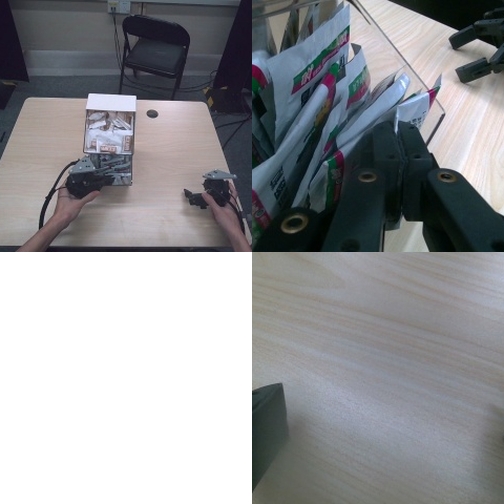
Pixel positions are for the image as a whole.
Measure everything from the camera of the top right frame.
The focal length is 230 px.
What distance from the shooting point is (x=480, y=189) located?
206mm

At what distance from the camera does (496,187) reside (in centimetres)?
21.0

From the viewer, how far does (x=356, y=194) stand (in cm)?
6.3

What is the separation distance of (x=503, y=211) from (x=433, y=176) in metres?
0.163

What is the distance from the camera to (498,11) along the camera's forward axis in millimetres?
346

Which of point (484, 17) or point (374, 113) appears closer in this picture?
point (374, 113)

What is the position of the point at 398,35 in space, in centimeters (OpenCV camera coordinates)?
(3.4, -15.2, 38.1)

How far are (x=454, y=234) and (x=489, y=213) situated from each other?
1.0 cm

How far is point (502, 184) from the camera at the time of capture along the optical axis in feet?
0.703

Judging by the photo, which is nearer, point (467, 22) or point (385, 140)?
point (385, 140)

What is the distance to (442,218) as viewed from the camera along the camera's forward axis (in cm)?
6.1

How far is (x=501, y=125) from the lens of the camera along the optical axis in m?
0.273

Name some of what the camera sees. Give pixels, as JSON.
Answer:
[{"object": "sachet", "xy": [412, 111]}]

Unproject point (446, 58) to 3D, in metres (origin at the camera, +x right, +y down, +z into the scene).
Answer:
(0.108, -0.107, 0.363)

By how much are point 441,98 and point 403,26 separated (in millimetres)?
187

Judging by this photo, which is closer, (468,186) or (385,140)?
(468,186)

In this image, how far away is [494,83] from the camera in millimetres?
334

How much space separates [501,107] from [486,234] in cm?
28.7
